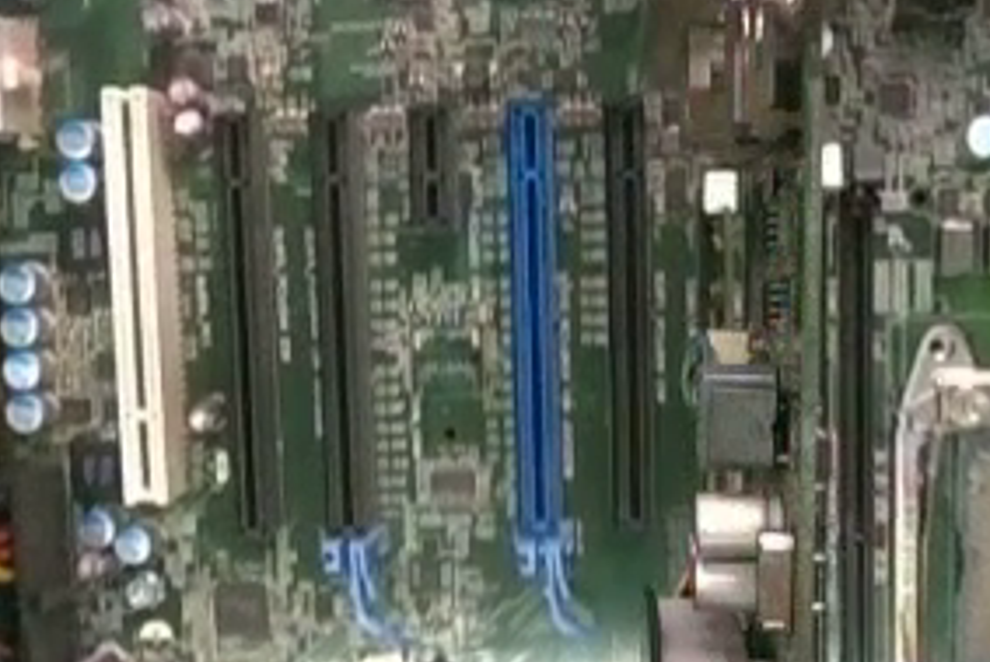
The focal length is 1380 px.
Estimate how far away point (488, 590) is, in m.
0.302
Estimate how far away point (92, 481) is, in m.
0.294
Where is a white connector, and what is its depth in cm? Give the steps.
Position in the image: (134, 113)
Edge pixels: (134, 87), (156, 507)
Apparent size = sqrt((156 - 134)^2 + (507 - 87)^2) = 421 px
Actual size: about 8.6 cm
Depth = focal length * actual size / apparent size = 1380 * 8.6 / 421 = 28.2 cm
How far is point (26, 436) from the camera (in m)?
0.296
